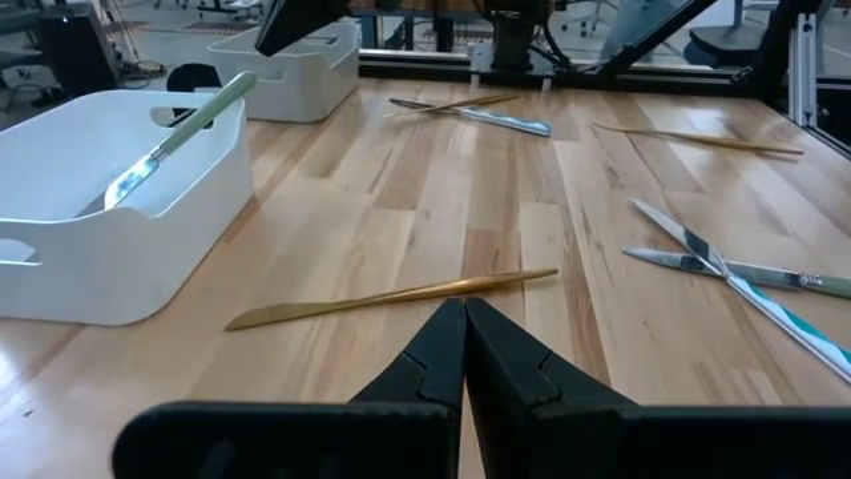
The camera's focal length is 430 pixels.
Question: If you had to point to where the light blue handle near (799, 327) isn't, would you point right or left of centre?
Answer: left

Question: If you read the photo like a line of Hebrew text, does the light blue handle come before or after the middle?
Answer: before

